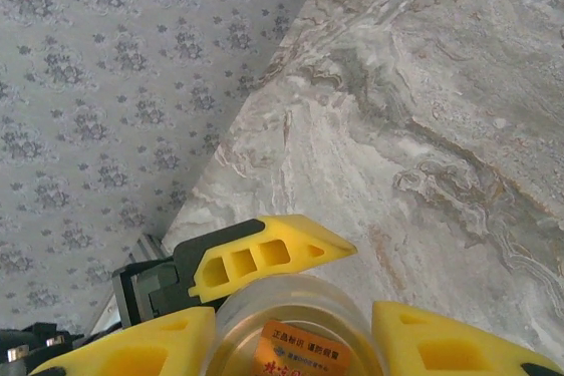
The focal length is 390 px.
Q: How close are the fingertips to the orange label, distance-wise, in cm?
A: 1.9 centimeters
